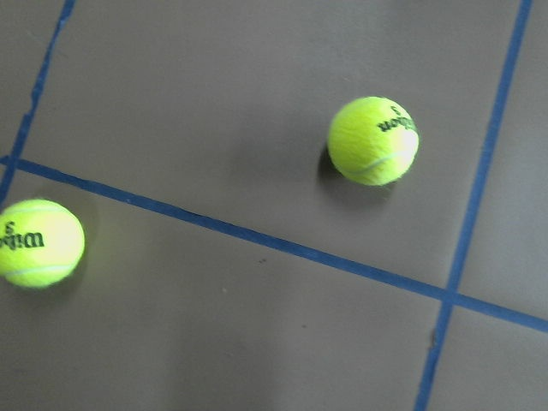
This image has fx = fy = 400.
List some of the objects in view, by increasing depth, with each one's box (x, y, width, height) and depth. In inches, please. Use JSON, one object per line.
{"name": "yellow tennis ball", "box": [328, 97, 91, 89], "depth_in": 11.2}
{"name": "yellow tennis ball", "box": [0, 200, 85, 88], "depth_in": 11.6}

